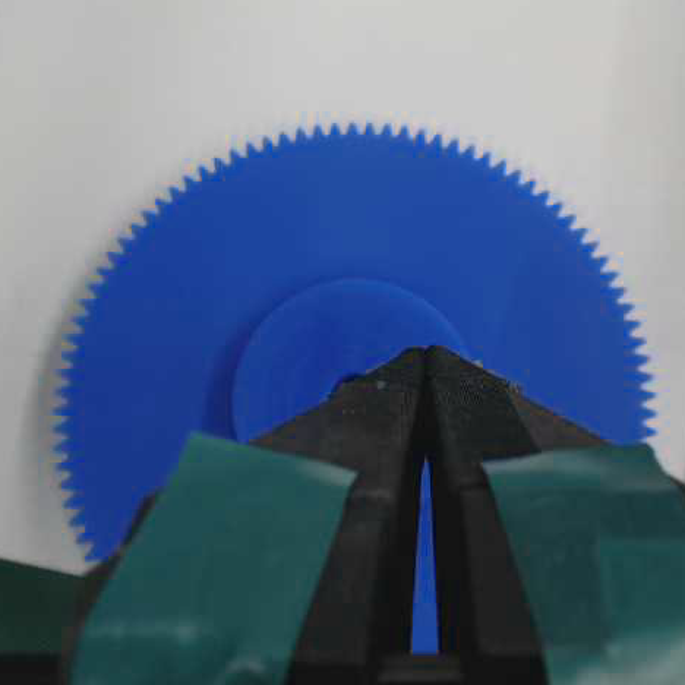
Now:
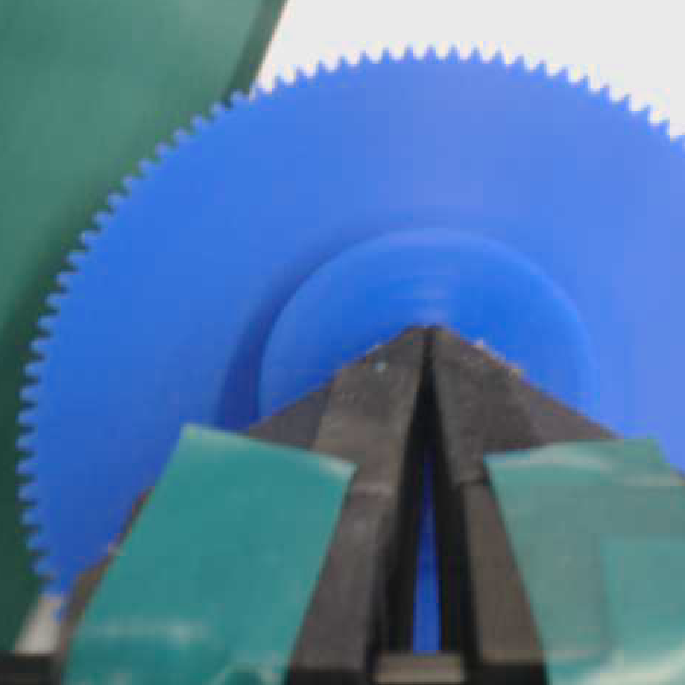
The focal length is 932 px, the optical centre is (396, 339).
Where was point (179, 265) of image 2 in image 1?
out of view
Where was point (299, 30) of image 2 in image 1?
out of view
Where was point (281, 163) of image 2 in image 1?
out of view
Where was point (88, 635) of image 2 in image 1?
on the gripper
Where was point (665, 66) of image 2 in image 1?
out of view
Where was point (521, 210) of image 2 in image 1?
out of view
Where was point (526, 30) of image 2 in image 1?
out of view
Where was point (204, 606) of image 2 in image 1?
on the gripper
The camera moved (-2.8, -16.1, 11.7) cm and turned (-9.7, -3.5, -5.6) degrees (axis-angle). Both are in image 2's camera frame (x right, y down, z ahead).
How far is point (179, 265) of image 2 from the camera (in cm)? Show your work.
In image 1: out of view, so can't triangulate
Estimated depth ~ 15.2 cm
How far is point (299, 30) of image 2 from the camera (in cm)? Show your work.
In image 1: out of view, so can't triangulate
Estimated depth ~ 15.5 cm
